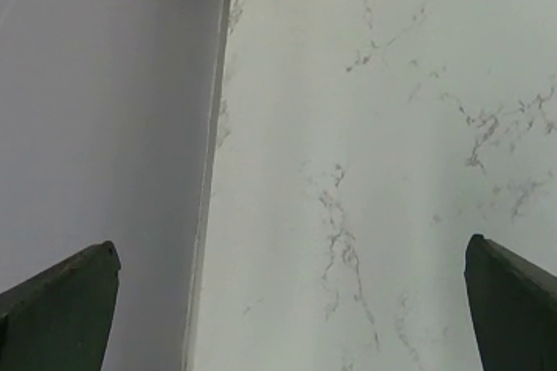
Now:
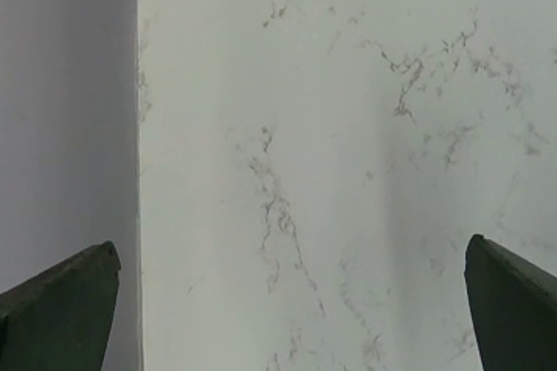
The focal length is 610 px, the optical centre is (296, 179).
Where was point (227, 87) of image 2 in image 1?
[305, 123]
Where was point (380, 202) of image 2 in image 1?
[445, 245]
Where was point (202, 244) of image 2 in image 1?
[264, 267]
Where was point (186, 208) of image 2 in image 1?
[253, 232]
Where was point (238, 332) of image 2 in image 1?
[290, 356]
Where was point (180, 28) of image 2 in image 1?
[266, 65]
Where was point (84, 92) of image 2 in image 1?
[165, 114]
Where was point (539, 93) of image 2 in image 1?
out of view
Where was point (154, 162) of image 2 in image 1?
[226, 185]
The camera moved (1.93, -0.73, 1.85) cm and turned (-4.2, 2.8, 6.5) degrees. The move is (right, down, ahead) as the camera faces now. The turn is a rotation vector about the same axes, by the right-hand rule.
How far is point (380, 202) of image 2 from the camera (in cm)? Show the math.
Same point in image 1: (445, 245)
Lens distortion: small
With the camera's turn undone = (445, 245) rotated by (4.2, -2.8, -6.5) degrees = (417, 184)
Shift in x = 417 - 380 = 37 px
Pixels from centre = 417 - 296 = 121 px
Depth = (focal length * move right - pixels from centre * move ahead) / shift = (610 * 1.93 - 121 * 1.85) / 37 = (1177.3 - 223.85) / 37 = 953.45 / 37 = 25.8 cm
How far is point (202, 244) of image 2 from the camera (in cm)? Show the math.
Same point in image 1: (264, 267)
Lens distortion: small
With the camera's turn undone = (264, 267) rotated by (4.2, -2.8, -6.5) degrees = (242, 227)
Shift in x = 242 - 202 = 40 px
Pixels from centre = 242 - 296 = -54 px
Depth = (focal length * move right - pixels from centre * move ahead) / shift = (610 * 1.93 - (-54) * 1.85) / 40 = (1177.3 - (-99.9)) / 40 = 1277.2 / 40 = 31.9 cm
